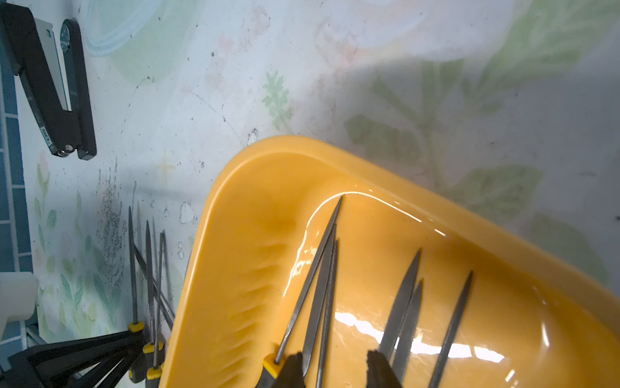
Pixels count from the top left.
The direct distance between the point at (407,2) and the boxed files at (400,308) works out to 5.7 in.
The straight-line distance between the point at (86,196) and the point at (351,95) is 14.7 in.
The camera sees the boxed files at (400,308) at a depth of 5.3 in.
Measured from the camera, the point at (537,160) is 4.2 in away.
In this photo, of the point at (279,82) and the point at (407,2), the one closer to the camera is the point at (407,2).
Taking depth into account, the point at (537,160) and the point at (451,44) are 2.5 in apart.
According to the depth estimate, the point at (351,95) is 6.0 in from the camera.
